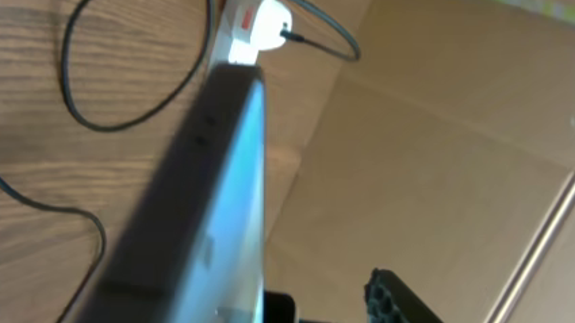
the point at <497, 195> camera range: 0.776 metres
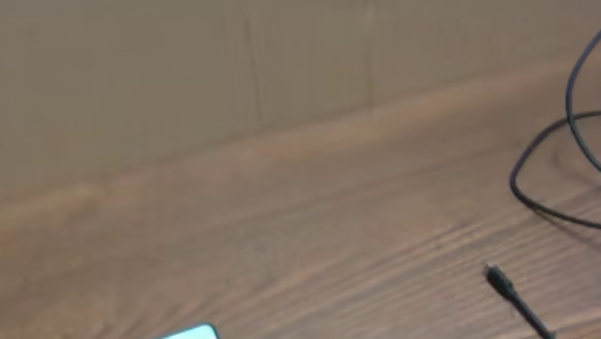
the point at <12, 192> camera range: 0.585 metres
